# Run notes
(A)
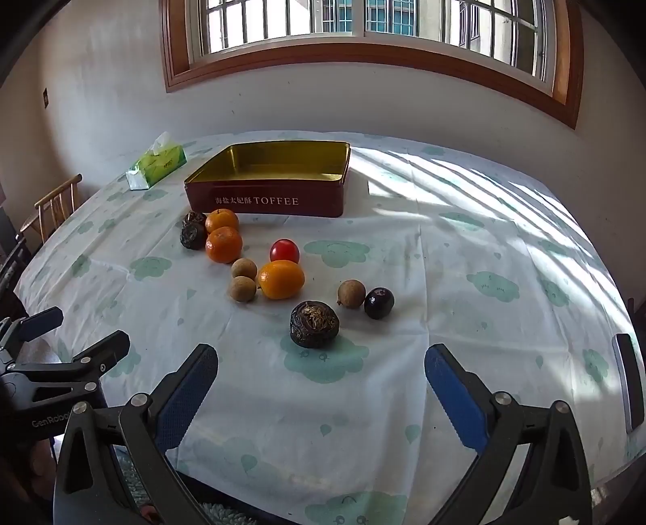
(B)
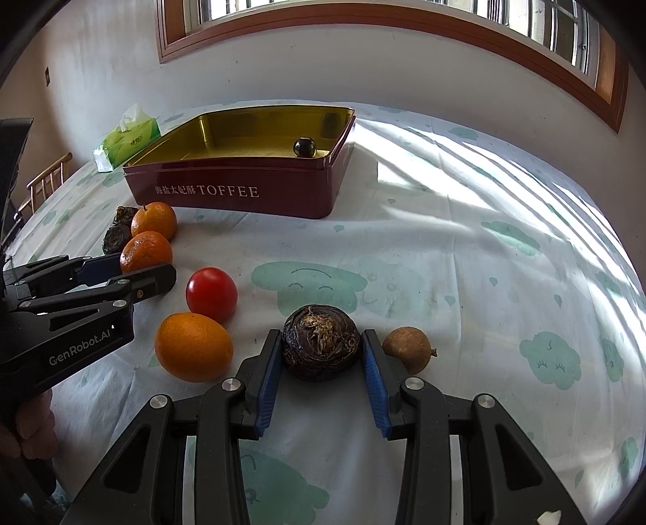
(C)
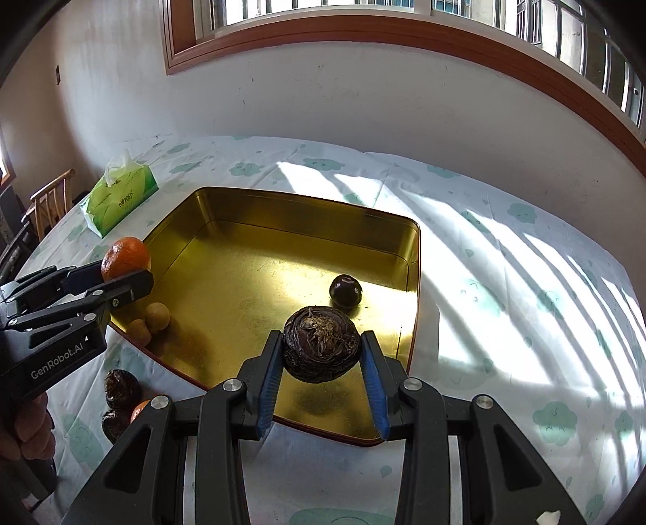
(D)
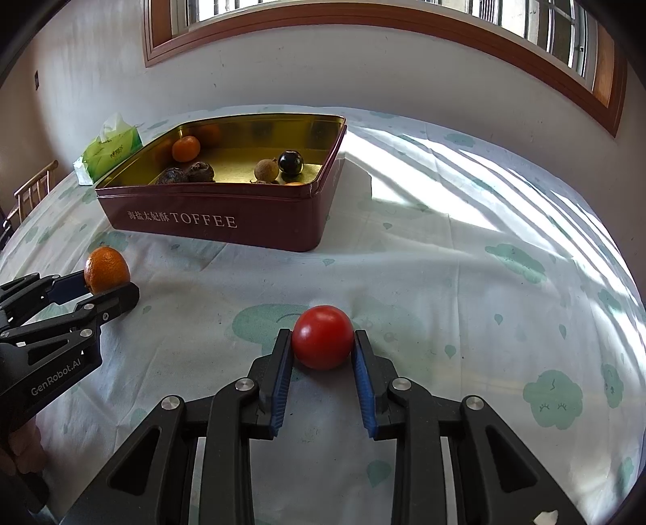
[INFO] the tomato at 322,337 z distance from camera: 10.3 cm.
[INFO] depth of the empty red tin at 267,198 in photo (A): 30.9 cm.
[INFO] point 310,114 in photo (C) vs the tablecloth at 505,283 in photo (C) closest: The tablecloth at 505,283 in photo (C).
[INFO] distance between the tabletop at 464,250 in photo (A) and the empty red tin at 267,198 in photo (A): 26.1 cm.
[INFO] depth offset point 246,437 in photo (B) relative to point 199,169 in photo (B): -11.4 cm.
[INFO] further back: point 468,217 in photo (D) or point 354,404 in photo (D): Point 468,217 in photo (D).
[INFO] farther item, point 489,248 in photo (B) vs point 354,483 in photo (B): Point 489,248 in photo (B).
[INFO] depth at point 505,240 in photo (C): 26.2 cm.
